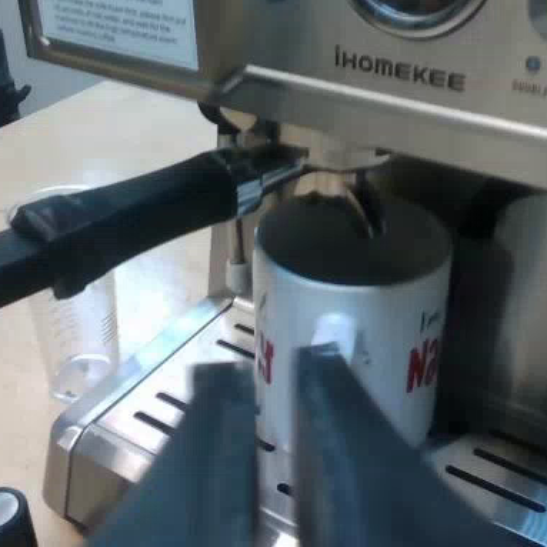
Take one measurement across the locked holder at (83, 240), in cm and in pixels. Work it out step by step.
Real size ≈ 2.7 cm
Edge pixels: (74, 193), (109, 270)
Apparent size = √((109 − 74)² + (270 − 193)²) = 85 px
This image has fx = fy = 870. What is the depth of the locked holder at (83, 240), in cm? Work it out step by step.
Distance = focal length × real size / apparent size = 870 × 2.7 / 85 = 27.6 cm
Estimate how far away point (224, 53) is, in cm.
27.0
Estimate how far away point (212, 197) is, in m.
0.299
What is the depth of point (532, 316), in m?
0.372
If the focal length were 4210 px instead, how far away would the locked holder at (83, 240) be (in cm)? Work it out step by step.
Distance = focal length × real size / apparent size = 4210 × 2.7 / 85 = 133.7 cm
